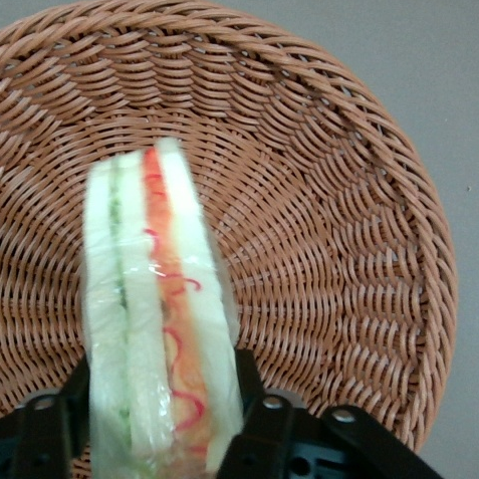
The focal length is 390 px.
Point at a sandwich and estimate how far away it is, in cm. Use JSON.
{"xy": [158, 329], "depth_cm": 13.5}
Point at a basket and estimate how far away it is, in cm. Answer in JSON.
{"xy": [328, 227], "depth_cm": 22.4}
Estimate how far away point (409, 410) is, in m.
0.188
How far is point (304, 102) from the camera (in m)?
0.184
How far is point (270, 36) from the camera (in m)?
0.171
